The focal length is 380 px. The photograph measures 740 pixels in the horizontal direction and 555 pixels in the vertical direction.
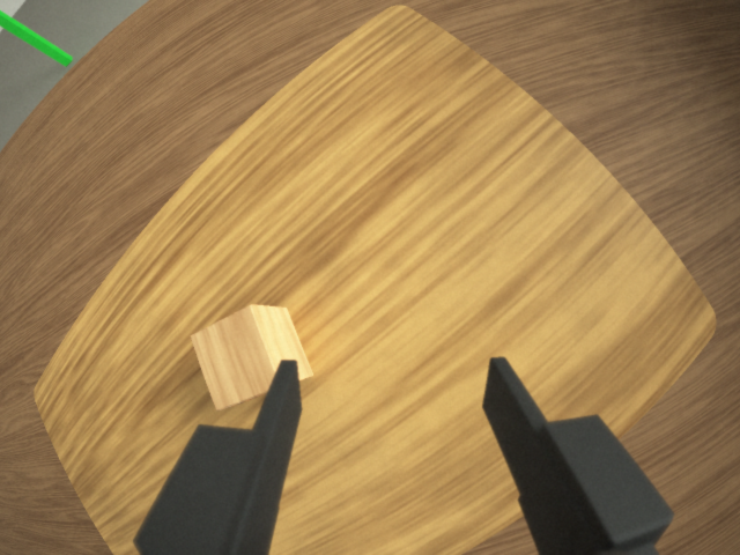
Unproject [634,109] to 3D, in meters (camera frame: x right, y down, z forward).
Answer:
(0.165, -0.104, 0.180)

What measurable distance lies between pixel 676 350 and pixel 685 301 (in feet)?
0.093

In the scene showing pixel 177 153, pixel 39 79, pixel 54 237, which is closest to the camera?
pixel 177 153

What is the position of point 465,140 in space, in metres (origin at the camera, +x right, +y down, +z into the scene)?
(0.054, -0.078, 0.201)

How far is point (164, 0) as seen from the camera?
29.0 centimetres

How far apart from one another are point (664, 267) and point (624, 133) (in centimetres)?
8.2

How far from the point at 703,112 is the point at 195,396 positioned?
0.390m

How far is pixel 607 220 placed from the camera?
7.03 inches

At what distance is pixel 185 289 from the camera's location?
0.759 ft

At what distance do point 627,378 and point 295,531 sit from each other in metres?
0.214

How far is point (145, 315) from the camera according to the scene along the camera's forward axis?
23.8cm

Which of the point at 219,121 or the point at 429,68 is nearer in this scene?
the point at 429,68

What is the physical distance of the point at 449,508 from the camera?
0.180m

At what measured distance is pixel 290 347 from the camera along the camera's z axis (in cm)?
19.4

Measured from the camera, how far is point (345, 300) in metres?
0.206

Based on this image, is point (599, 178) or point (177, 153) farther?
point (177, 153)

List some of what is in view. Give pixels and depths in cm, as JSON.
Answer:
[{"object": "block", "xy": [248, 353], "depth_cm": 17.1}]

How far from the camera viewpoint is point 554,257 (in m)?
0.184
